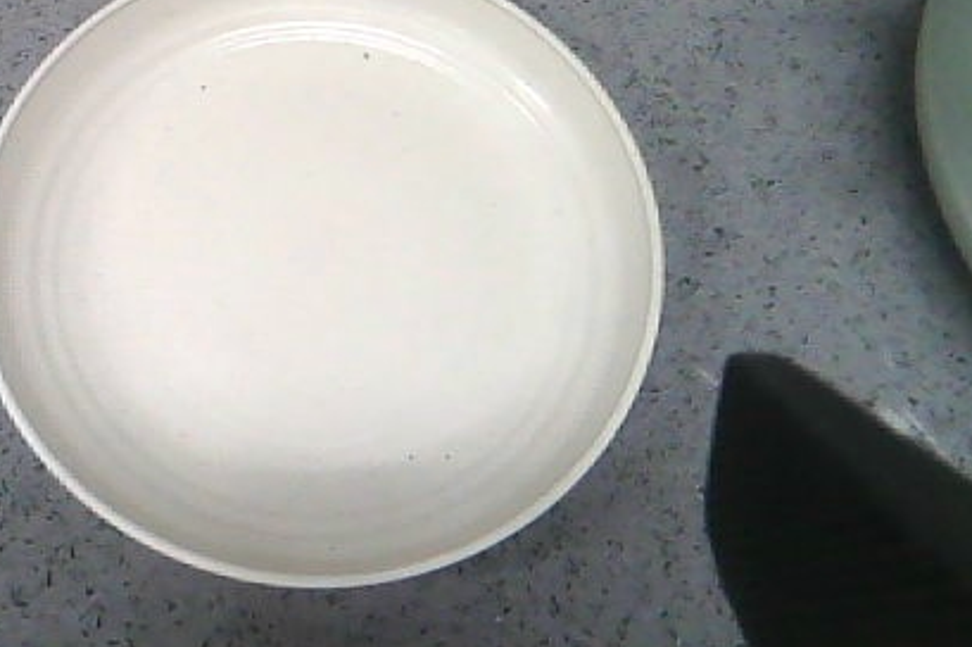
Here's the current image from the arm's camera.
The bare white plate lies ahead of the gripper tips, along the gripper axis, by 21 centimeters.
